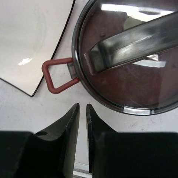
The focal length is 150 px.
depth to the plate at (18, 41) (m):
0.32
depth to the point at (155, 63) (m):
0.14
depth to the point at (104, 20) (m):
0.16
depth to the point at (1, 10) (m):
0.31
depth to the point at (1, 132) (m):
0.03
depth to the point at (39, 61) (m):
0.31
